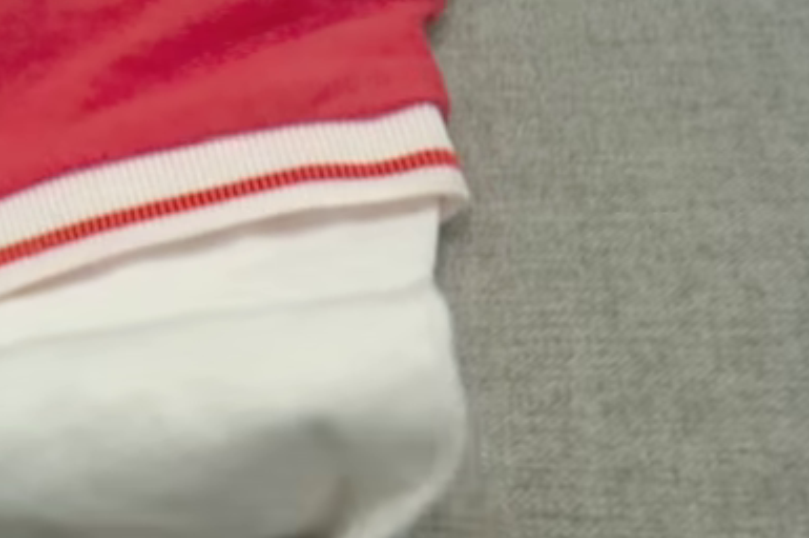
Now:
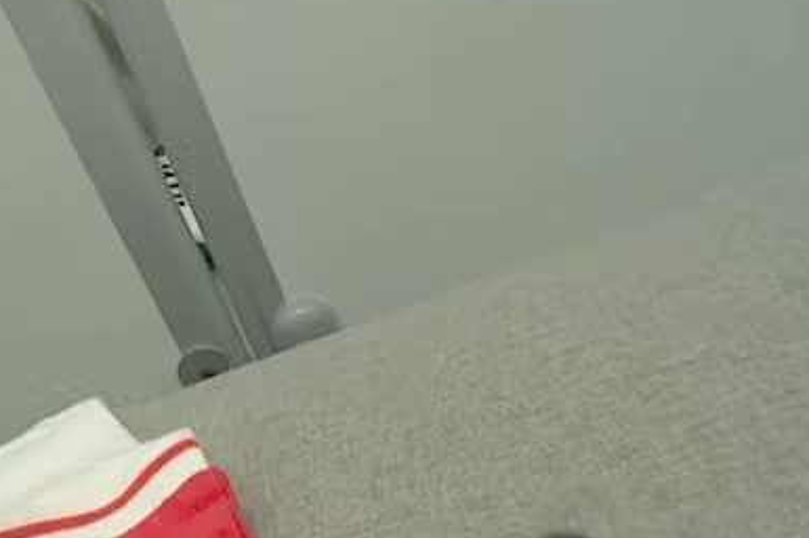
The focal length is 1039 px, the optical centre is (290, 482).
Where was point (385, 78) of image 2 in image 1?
out of view
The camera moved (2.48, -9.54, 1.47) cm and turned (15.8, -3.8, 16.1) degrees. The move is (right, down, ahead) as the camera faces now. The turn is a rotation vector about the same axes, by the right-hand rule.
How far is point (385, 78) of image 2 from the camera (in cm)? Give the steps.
Same point in image 1: out of view, so can't triangulate
Depth ≈ 56.0 cm
